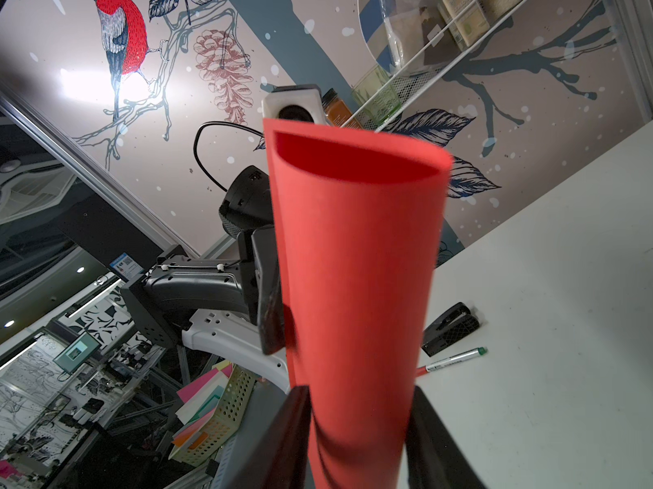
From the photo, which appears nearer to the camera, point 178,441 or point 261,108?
point 261,108

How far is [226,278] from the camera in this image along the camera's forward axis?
32.7 cm

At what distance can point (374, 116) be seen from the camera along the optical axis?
1.644 feet

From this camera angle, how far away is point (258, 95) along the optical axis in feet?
2.00

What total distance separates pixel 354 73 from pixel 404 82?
142mm

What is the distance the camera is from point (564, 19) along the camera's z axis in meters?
0.48

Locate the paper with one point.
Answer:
[358,262]

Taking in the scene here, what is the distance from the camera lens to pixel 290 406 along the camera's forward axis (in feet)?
0.27

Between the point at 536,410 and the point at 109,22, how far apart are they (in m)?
0.94

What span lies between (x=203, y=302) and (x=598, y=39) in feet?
2.67

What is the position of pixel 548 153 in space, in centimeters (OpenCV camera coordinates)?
(50.5, -19.3, 57.4)

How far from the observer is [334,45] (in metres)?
0.55

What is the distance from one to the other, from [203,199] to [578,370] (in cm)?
76.9

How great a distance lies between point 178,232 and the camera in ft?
2.47

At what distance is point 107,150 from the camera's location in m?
0.68

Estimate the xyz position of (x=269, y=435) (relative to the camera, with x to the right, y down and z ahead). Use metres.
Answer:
(-0.014, 0.046, 0.073)

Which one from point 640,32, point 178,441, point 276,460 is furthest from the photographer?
point 178,441

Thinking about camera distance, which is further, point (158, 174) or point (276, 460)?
point (158, 174)
